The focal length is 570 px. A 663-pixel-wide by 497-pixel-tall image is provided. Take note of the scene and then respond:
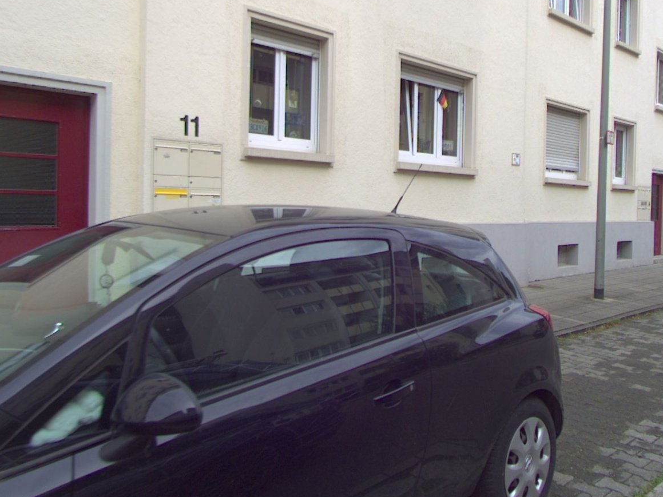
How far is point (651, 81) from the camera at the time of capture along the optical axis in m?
13.5

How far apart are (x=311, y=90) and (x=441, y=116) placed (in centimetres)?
250

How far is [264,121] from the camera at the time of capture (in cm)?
656

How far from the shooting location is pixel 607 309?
7.96m

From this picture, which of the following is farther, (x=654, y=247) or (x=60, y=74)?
(x=654, y=247)

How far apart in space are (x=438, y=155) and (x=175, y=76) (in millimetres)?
4340

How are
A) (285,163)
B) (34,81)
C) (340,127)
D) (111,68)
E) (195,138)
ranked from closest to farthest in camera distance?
(34,81), (111,68), (195,138), (285,163), (340,127)

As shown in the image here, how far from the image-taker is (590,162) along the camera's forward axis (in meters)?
11.6

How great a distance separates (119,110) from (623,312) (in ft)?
22.5

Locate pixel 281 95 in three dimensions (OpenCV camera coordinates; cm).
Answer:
(-59, -174, 659)

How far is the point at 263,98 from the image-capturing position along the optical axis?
6.38m

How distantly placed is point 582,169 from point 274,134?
310 inches

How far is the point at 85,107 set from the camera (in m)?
5.30

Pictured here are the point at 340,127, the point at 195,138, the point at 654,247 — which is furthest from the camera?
the point at 654,247

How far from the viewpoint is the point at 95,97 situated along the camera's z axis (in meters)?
5.27

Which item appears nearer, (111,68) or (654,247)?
(111,68)

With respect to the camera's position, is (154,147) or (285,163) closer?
(154,147)

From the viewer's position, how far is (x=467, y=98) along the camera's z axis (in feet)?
28.6

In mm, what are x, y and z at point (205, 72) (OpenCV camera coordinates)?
(-1289, -1739, 5746)

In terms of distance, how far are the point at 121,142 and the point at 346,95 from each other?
9.25ft

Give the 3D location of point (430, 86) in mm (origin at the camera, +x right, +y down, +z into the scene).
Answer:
(1553, -2439, 8725)

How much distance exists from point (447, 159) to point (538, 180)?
2700 millimetres

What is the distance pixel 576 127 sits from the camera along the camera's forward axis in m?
11.5
